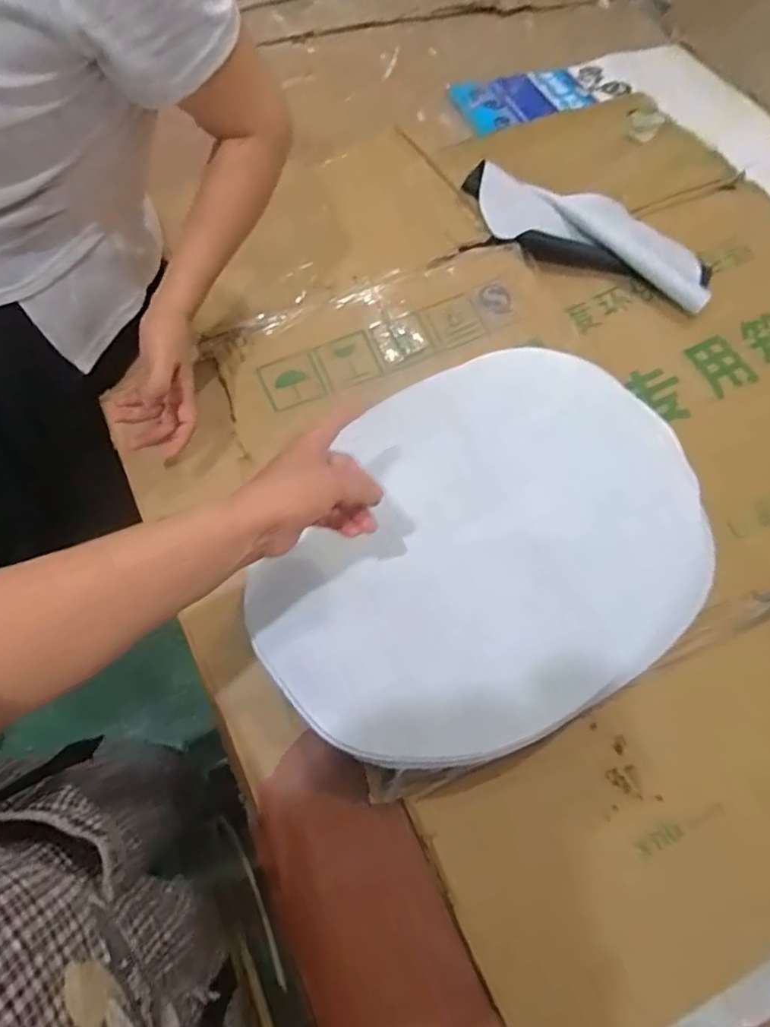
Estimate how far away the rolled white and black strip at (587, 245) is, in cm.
82.3
